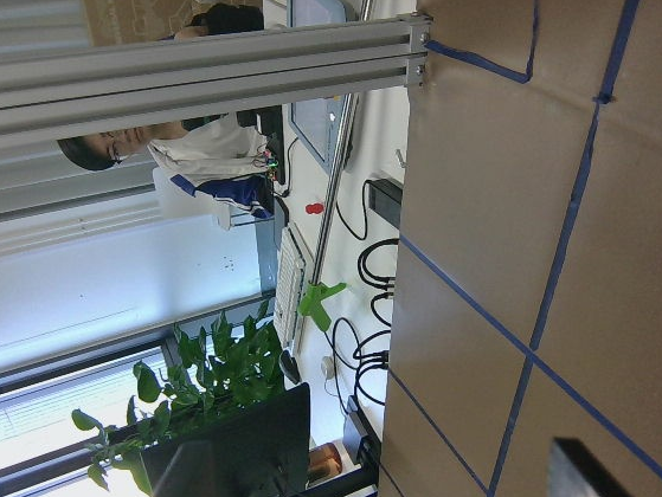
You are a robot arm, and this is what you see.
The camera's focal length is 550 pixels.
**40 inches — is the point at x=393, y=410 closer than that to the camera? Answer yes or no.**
yes

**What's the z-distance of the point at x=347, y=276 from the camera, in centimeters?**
about 107.7 centimeters

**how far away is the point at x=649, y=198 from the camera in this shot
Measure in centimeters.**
about 37.9 centimeters

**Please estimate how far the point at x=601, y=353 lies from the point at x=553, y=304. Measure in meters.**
about 0.057 meters

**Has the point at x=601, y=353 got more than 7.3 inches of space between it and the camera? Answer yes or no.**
yes

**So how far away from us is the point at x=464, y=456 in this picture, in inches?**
about 27.6 inches

